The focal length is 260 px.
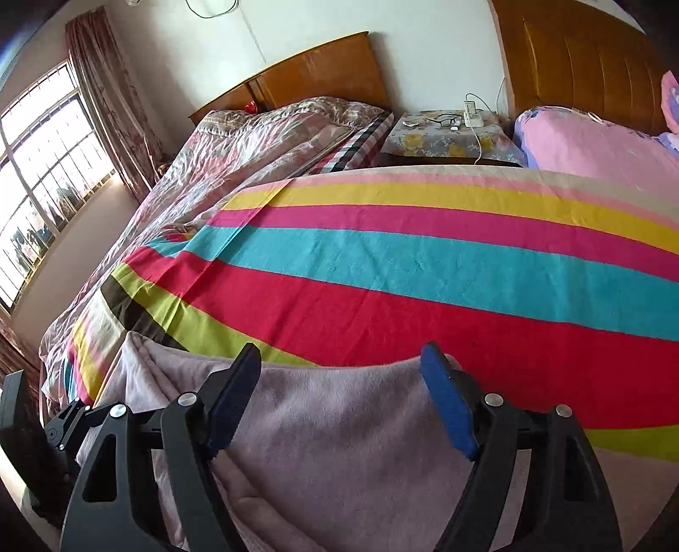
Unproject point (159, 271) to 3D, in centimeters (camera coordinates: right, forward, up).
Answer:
(-31.6, 37.5, 1.8)

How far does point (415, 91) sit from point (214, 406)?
1.456 meters

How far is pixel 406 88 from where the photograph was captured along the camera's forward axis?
1.037 m

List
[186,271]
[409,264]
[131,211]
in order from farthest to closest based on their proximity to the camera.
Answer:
[131,211] → [186,271] → [409,264]

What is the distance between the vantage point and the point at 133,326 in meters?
0.284

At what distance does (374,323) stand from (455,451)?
0.101m

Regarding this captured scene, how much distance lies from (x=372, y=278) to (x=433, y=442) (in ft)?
0.429

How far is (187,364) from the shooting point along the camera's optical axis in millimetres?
177

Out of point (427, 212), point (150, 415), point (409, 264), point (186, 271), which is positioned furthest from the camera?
point (186, 271)

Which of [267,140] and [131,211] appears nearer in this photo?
[267,140]

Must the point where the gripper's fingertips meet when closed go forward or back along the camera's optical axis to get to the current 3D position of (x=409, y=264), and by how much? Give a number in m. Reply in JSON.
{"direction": "forward", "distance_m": 0.072}

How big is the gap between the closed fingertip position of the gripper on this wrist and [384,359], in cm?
4.1

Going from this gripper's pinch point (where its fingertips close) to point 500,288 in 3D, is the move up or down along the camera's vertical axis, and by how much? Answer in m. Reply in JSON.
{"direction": "up", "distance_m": 0.032}

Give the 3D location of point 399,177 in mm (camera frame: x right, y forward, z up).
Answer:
(69, 287, 124)

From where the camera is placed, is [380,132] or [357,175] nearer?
[357,175]

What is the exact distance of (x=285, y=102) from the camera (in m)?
1.272

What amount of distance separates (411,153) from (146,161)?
198.7 centimetres

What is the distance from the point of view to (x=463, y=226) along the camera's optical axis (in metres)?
0.207

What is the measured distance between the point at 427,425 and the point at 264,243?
25.1 cm

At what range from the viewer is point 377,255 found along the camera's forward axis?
0.219 metres

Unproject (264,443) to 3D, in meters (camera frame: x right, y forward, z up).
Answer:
(-0.047, 0.130, -0.097)

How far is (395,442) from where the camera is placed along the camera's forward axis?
0.358 feet

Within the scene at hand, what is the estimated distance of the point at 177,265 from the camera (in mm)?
316

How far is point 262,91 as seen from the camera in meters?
1.250

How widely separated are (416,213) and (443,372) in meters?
0.181

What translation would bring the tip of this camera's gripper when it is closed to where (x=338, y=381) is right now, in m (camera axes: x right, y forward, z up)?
(-0.003, 0.002, -0.016)

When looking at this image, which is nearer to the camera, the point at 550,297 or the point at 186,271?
the point at 550,297
